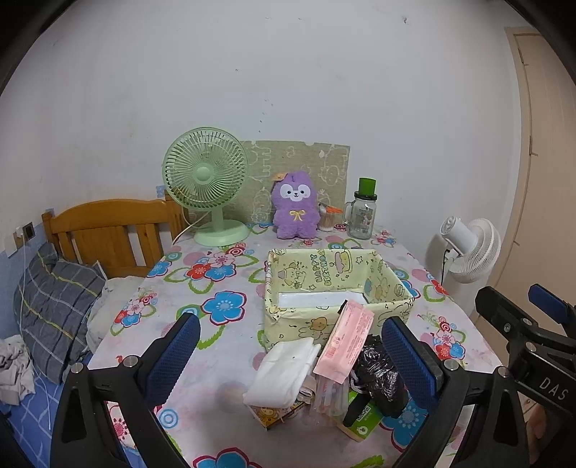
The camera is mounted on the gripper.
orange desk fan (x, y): Not in the image.
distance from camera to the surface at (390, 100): 587 millimetres.
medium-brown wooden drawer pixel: Not found.
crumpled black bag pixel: (378, 374)
